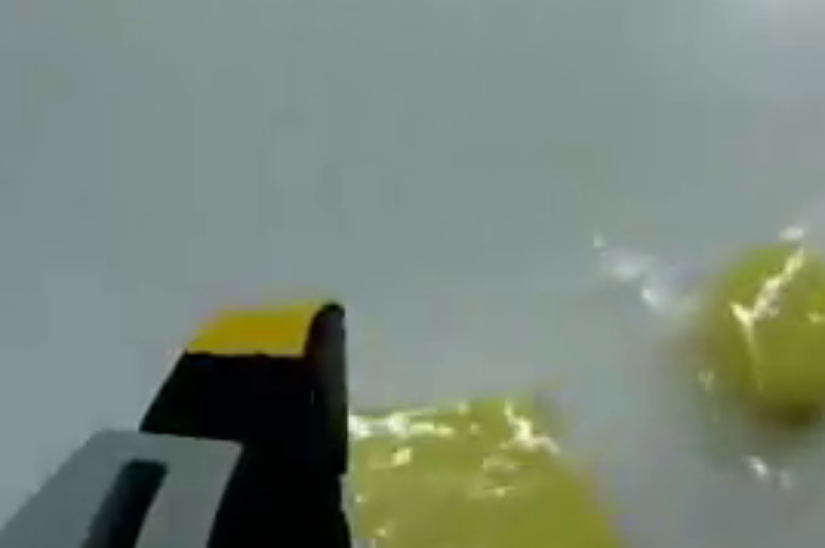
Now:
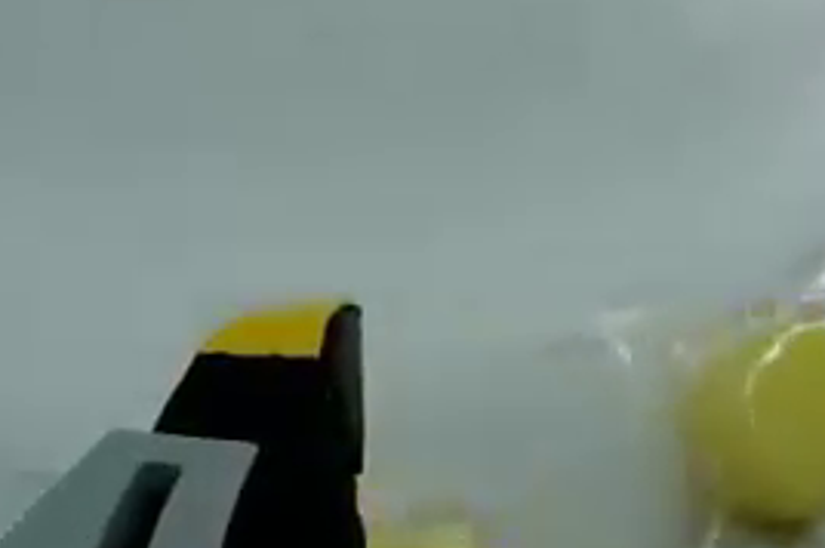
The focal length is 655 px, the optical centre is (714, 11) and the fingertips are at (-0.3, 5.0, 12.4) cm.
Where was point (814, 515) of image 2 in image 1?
[820, 402]
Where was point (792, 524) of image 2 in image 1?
[810, 415]
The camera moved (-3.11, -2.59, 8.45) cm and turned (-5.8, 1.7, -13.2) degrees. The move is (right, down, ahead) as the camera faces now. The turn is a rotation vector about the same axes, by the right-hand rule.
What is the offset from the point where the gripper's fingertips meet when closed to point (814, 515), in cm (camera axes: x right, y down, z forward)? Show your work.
Match in image 1: (820, 402)
Lens distortion: too large to triangulate
Depth: about 16.4 cm
Right of the camera: about 3.2 cm
Down from the camera: about 16.4 cm
Offset = (right, down, depth) - fingertips = (3.2, 16.4, 16.4) - (-0.3, 5.0, 12.4) = (3.5, 11.4, 4.0) cm
Would the fingertips close on that exact spot? no
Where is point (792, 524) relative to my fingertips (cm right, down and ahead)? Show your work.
Match in image 1: (810, 415)
Lens distortion: too large to triangulate
Depth: about 18.7 cm
Right of the camera: about 2.9 cm
Down from the camera: about 19.1 cm
Offset = (right, down, depth) - fingertips = (2.9, 19.1, 18.7) - (-0.3, 5.0, 12.4) = (3.2, 14.1, 6.3) cm
Would the fingertips close on that exact spot? no
